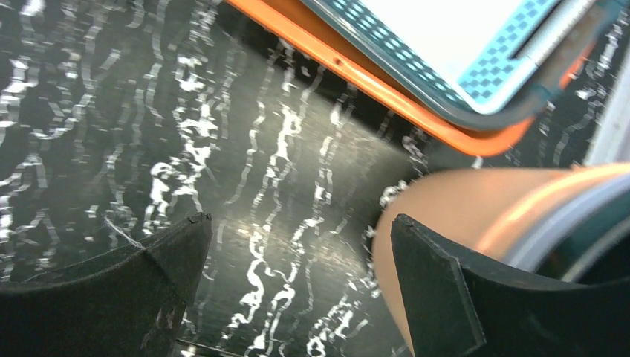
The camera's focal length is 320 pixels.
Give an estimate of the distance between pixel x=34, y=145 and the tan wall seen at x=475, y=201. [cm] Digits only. 47.9
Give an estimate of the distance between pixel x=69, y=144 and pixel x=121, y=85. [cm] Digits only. 9.5
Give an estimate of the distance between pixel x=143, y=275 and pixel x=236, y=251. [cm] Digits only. 33.1
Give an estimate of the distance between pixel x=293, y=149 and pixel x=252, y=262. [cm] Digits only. 15.3
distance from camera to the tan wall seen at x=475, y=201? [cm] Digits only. 23.3
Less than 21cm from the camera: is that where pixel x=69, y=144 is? no
